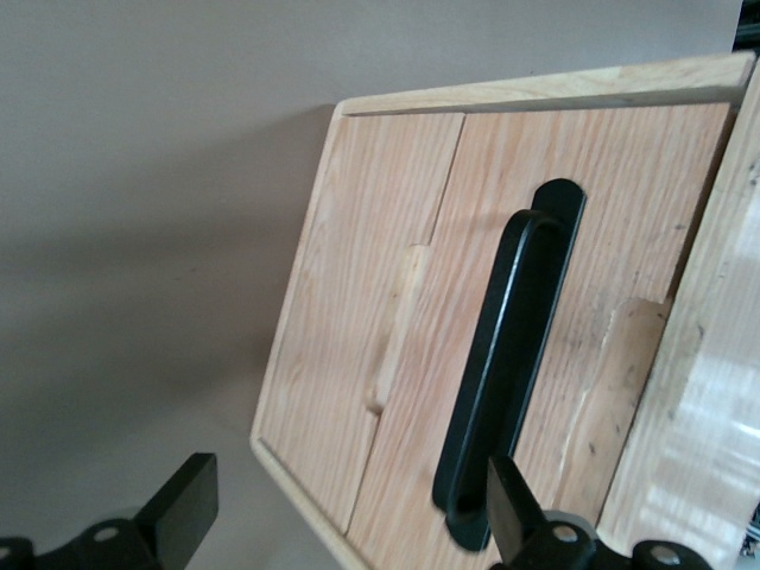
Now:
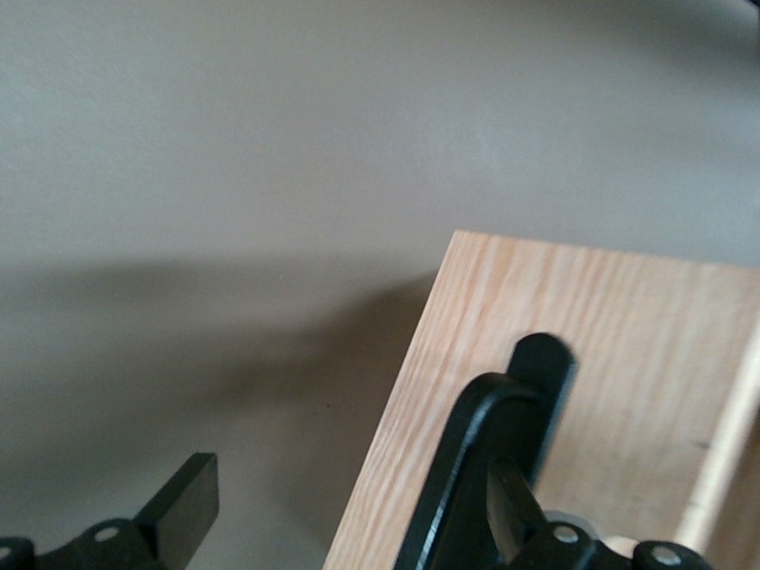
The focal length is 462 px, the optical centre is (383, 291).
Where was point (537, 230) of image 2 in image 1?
[424, 68]
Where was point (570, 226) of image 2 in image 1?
[463, 64]
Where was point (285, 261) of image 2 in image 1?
[93, 95]
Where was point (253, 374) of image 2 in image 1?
[81, 238]
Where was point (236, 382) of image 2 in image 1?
[59, 249]
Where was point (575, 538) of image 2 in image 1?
on the gripper
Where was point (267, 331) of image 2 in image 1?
[88, 185]
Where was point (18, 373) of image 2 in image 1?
out of view
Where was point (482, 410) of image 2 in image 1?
moved
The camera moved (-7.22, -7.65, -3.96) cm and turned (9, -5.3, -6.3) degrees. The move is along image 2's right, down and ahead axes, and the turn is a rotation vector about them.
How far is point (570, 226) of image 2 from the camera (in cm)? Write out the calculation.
Match in image 1: (463, 64)
Lens distortion: small
With the camera's turn undone = (463, 64) rotated by (-9, 5.3, 6.3) degrees = (521, 156)
Parallax in y = 156 - 226 = -70 px
Pixels from centre = 156 - 291 = -135 px
Depth = (focal length * move down - pixels from centre * move ahead) / parallax = (462 * (-7.65) - (-135) * (-3.96)) / (-70) = (-3534.3 - 534.6) / (-70) = -4068.9 / (-70) = 58.1 cm
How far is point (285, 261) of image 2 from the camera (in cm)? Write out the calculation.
Match in image 1: (93, 95)
Lens distortion: small
With the camera's turn undone = (93, 95) rotated by (-9, 5.3, 6.3) degrees = (180, 158)
Parallax in x = 180 - 285 = -105 px
Pixels from centre = 180 - 383 = -203 px
Depth = (focal length * move right - pixels from centre * move ahead) / parallax = (462 * (-7.22) - (-203) * (-3.96)) / (-105) = (-3335.64 - 803.88) / (-105) = -4139.52 / (-105) = 39.4 cm
